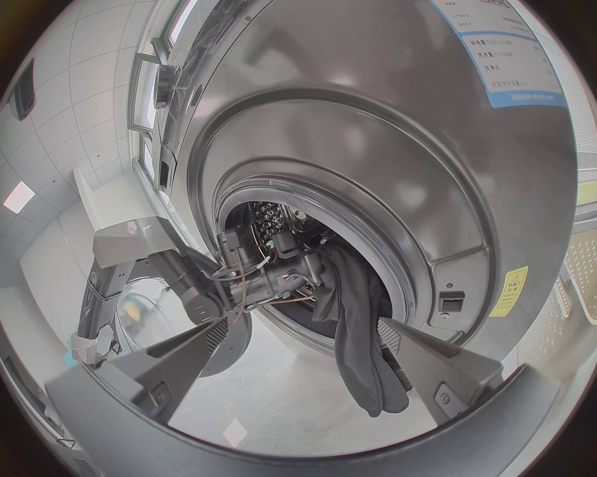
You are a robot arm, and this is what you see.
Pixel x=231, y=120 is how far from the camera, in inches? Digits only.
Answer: 4.5
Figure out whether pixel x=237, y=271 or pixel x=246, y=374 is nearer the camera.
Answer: pixel x=237, y=271
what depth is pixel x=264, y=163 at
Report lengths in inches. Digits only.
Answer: 5.2
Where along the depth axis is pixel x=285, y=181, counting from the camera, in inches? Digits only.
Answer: 5.0
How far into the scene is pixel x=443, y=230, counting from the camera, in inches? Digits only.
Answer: 3.2
